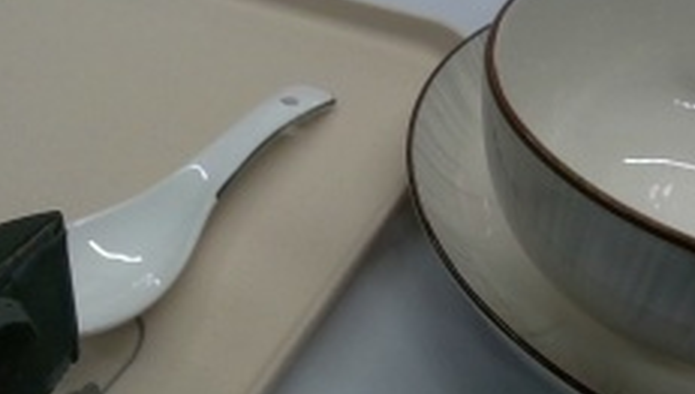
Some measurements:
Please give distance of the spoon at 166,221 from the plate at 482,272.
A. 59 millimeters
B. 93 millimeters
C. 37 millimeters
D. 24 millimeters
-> B.
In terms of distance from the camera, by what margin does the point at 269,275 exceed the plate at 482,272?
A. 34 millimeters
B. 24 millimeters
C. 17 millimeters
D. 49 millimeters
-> A.
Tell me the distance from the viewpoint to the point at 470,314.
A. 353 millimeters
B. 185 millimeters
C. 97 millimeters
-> B.
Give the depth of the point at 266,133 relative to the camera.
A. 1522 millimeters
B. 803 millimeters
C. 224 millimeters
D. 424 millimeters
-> C.
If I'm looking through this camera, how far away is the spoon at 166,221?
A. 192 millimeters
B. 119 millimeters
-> A.
